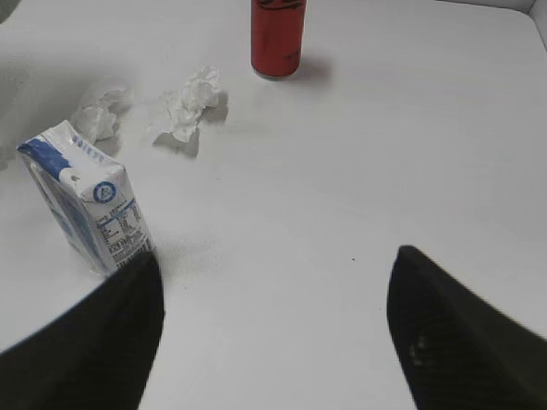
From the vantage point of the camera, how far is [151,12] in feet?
1.826

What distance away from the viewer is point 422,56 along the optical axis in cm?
52.9

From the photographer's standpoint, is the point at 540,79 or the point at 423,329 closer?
the point at 423,329

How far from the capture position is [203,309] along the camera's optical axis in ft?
1.117

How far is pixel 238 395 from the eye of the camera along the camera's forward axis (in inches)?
12.06

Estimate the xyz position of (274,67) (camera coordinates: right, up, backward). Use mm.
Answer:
(2, 148, -485)

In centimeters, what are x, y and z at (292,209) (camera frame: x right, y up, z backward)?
(1.7, -0.4, -39.4)

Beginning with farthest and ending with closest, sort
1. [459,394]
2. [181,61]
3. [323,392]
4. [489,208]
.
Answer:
1. [181,61]
2. [489,208]
3. [323,392]
4. [459,394]

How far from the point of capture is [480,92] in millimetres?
496

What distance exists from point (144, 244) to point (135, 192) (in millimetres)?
103

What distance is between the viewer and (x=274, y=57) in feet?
1.554

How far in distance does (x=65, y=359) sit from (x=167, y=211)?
322 millimetres

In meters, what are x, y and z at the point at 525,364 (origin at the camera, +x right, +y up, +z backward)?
(0.039, -0.024, -0.070)

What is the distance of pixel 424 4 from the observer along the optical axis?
1.949ft

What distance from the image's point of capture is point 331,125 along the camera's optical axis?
456 mm

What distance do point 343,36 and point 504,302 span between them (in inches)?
13.95

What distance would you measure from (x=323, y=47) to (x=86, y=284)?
366mm

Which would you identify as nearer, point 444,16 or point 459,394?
point 459,394

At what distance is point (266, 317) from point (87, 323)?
263 mm

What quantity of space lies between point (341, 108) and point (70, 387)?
0.433 metres

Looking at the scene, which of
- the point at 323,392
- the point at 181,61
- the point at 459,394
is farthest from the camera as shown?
the point at 181,61

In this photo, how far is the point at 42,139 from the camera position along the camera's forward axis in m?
0.262

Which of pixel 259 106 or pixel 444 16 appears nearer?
pixel 259 106
